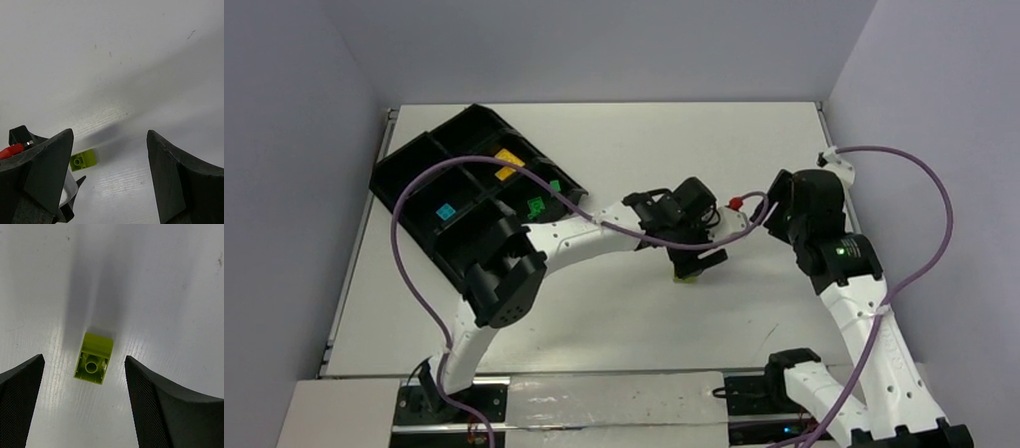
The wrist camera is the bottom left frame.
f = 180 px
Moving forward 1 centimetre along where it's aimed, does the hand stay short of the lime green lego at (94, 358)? Yes.
